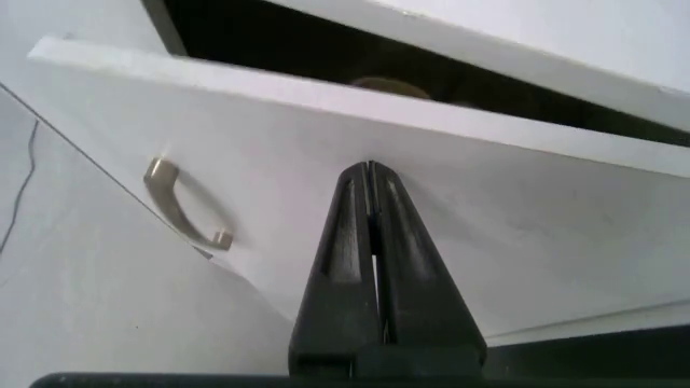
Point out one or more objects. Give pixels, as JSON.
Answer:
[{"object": "pale beige slipper", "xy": [385, 87]}]

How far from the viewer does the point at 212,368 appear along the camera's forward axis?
2.686ft

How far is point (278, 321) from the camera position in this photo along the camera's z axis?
854 millimetres
